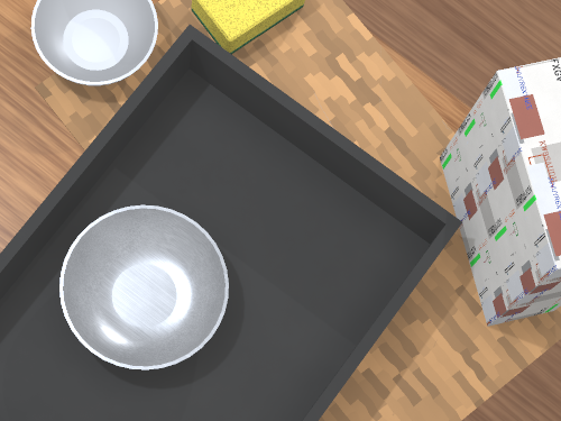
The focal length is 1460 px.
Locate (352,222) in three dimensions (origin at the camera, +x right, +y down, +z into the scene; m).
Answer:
(0.067, 0.011, 1.345)

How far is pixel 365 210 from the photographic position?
134.9cm

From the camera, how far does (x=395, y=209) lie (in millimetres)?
1328

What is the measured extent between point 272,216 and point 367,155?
0.113m

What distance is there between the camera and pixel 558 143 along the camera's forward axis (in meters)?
1.142

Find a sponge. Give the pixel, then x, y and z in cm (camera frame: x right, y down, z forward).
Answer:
(248,0), at (-3.0, -19.4, 135.4)

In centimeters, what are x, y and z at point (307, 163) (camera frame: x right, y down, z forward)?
(2.6, -4.4, 135.6)

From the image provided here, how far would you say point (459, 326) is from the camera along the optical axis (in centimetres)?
133.1

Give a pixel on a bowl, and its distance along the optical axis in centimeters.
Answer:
[144, 287], 130.6 centimeters

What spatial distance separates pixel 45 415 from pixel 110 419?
5.7 centimetres

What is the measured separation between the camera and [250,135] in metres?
1.358

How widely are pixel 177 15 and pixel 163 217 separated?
0.211m

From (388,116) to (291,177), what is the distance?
113 mm

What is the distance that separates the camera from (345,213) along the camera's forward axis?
1346 millimetres

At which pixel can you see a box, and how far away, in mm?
[534,192], 1129 mm

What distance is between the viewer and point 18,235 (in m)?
1.239

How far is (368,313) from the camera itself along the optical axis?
1323 millimetres
